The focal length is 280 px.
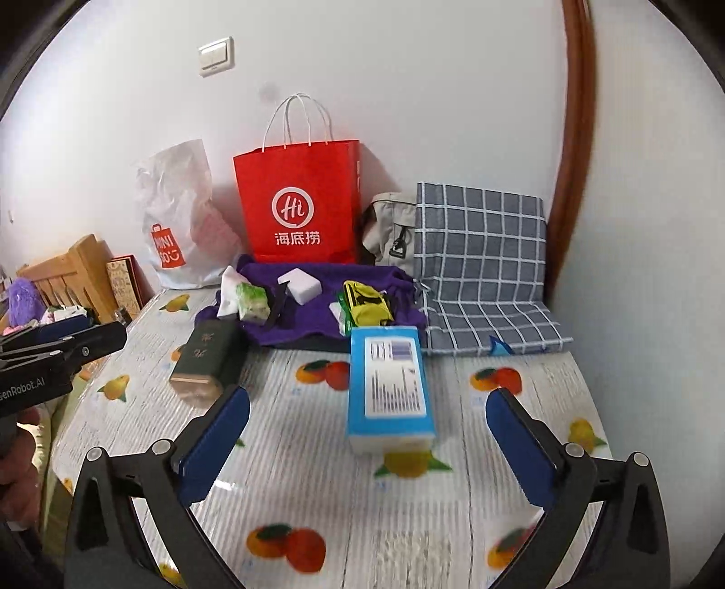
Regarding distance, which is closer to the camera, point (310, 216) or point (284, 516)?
point (284, 516)

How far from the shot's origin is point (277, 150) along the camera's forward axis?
42.9 cm

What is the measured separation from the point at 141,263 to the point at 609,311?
1315 millimetres

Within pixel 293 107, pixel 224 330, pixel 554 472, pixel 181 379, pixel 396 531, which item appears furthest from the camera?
pixel 293 107

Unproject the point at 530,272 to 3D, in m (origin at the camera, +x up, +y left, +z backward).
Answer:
(0.069, -0.313, -0.472)

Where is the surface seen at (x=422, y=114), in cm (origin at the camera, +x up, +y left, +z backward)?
(39.8, -11.1, -46.5)

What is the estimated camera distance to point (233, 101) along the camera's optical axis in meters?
0.435

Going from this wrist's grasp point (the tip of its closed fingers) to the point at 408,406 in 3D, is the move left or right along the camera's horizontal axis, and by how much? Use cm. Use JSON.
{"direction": "right", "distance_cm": 4.0}

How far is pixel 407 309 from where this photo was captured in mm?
453

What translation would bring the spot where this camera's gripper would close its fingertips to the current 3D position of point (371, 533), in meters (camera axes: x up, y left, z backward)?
(-0.189, -0.002, -0.084)

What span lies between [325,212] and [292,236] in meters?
0.086

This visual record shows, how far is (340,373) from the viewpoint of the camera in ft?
1.262

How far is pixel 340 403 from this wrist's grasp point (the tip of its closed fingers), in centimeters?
23.7

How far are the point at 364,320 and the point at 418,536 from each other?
11.58 inches

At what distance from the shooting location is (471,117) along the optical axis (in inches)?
17.99

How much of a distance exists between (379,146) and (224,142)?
1.169ft

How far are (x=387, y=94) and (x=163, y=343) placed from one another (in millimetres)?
655

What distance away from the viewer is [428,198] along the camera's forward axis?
0.439 metres

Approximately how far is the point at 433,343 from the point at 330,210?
0.305m

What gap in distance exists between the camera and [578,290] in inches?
20.69

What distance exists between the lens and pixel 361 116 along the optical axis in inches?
18.65

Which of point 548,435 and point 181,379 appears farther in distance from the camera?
point 181,379

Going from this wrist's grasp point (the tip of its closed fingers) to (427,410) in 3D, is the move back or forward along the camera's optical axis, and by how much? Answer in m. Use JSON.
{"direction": "forward", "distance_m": 0.145}

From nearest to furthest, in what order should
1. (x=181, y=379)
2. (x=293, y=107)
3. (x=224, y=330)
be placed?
(x=181, y=379), (x=224, y=330), (x=293, y=107)

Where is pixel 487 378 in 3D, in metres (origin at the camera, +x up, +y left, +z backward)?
(-0.101, -0.171, -0.367)

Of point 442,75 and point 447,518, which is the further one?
point 442,75

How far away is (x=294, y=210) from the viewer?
19.65 inches
